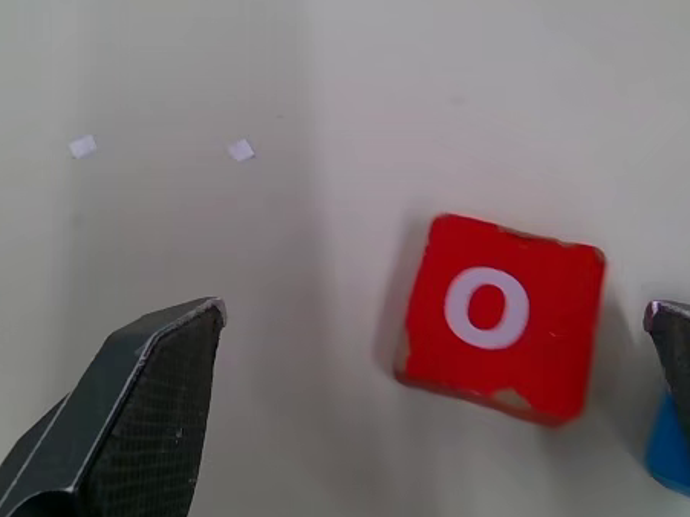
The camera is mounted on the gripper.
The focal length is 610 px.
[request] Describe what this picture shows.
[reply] A worn red block marked with a white O sits on a pale surface between two dark gripper fingers, with part of a blue object at the right edge and two small white scraps at the upper left.
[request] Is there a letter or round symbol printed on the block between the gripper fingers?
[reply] Yes, there is.
[request] Which one is less deep in the scene, the blue block at pixel (672, 450) or the surface at (302, 199)?
[reply] the blue block at pixel (672, 450)
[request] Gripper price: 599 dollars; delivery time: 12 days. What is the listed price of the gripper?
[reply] 599 dollars.
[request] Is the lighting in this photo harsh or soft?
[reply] Fairly soft, with faint shadows.
[request] Tell me which of the surface at (149, 421) and the surface at (497, 503) is more distant from the lens.
[reply] the surface at (497, 503)
